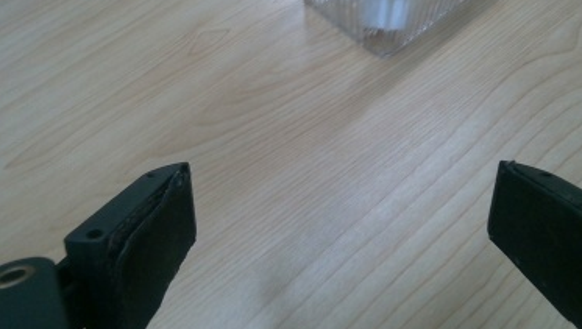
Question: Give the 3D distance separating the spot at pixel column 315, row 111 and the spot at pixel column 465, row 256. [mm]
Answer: 104

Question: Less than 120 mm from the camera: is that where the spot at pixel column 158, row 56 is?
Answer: No.

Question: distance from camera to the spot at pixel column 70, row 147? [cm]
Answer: 20.2

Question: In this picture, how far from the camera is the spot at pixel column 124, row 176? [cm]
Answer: 18.8

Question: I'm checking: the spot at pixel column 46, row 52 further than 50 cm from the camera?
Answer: No.

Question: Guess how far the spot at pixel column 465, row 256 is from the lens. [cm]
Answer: 14.8

